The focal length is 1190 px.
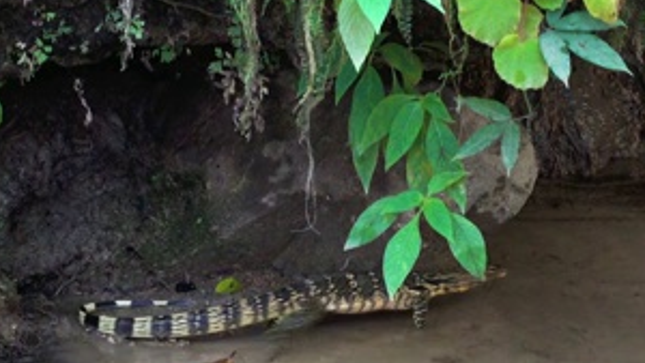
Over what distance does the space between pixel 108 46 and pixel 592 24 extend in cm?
223

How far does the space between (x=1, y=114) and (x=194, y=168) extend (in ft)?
3.63

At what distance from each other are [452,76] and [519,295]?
1.70m

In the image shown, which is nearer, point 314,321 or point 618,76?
point 314,321

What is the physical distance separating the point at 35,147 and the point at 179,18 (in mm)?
1122

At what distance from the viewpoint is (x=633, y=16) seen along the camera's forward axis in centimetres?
479

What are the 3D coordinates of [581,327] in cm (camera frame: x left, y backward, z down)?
(-121, -566, 69)

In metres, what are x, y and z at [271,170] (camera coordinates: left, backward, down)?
(0.26, -6.02, -0.05)

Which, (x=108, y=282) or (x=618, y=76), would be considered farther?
(x=618, y=76)

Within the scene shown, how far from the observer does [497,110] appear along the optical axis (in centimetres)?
408

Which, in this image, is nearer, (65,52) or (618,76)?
(65,52)

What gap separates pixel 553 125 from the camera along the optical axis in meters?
7.61

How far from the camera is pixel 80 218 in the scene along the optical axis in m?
5.95

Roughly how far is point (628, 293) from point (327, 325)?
1.49 meters

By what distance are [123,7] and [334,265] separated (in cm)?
190

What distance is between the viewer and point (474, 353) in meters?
5.53

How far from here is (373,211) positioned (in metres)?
4.02

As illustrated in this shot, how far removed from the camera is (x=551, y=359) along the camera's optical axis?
538 centimetres

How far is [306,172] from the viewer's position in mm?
5985

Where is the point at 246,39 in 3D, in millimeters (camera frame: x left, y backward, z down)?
(316, -4941, -582)

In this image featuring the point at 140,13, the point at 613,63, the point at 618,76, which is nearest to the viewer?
the point at 613,63

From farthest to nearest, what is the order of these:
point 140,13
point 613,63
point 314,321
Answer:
1. point 314,321
2. point 140,13
3. point 613,63

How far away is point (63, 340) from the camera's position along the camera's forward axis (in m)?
5.54
